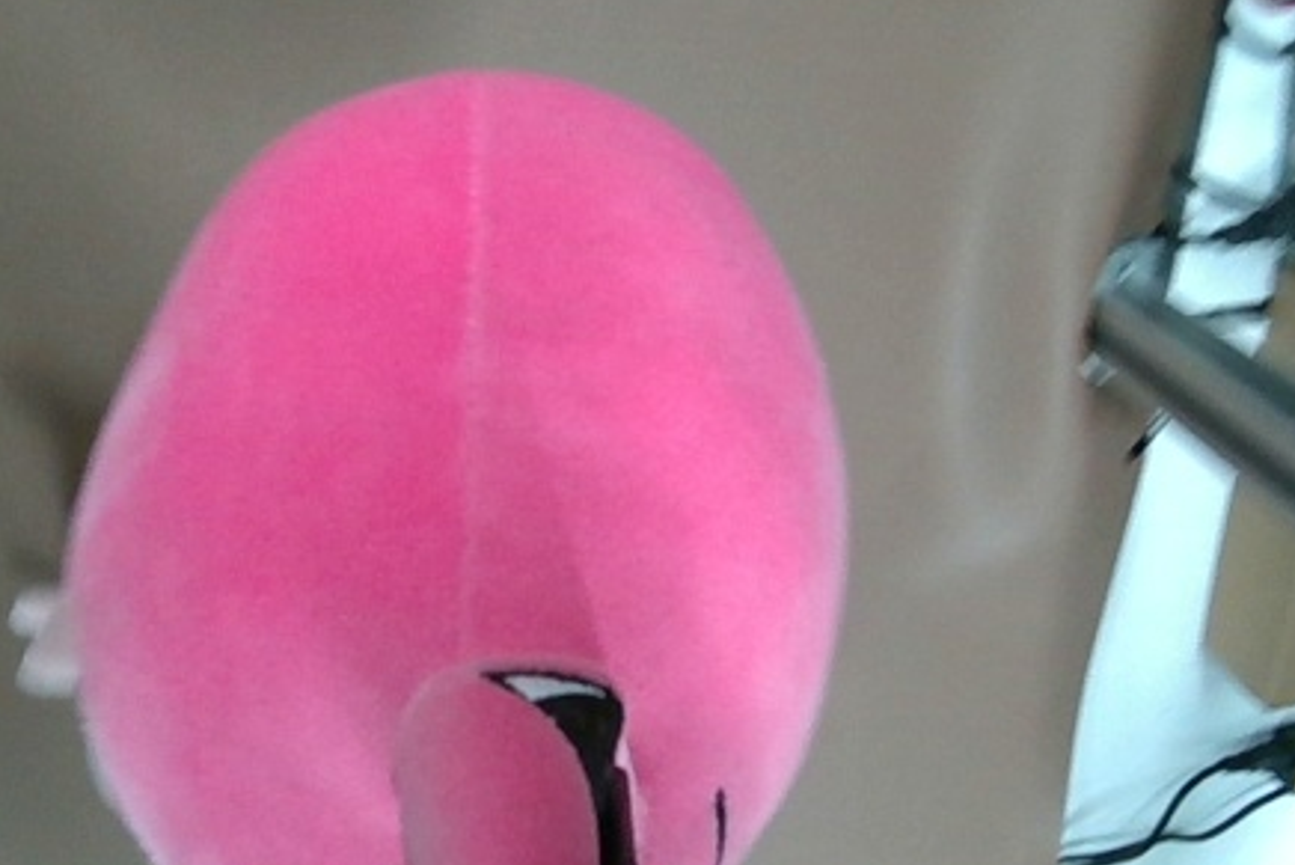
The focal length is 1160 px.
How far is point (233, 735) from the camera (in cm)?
16.2
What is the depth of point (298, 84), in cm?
47.2
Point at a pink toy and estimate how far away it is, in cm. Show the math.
Location: (473, 405)
Edges: (138, 359), (786, 789)
Size in the image = √((786 - 138)² + (789 - 359)²) = 778 px
Physical size ≈ 12.2 cm
Depth = focal length · physical size / size in the image = 1160 · 12.2 / 778 = 18.2 cm
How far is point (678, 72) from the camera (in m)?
0.512
